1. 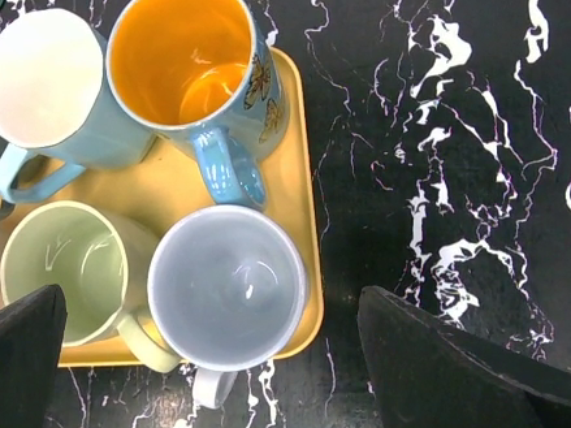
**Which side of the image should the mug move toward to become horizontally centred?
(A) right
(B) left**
(A)

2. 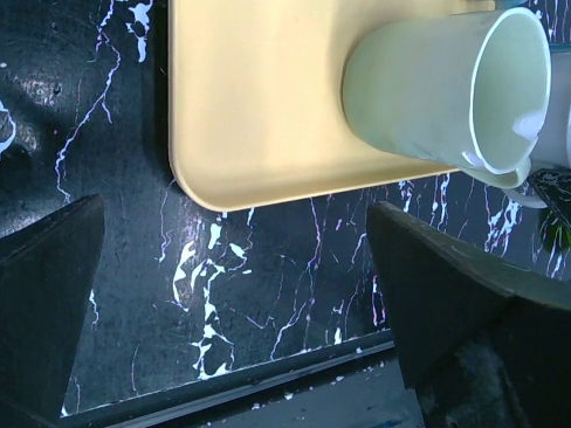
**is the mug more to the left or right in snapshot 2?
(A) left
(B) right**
(B)

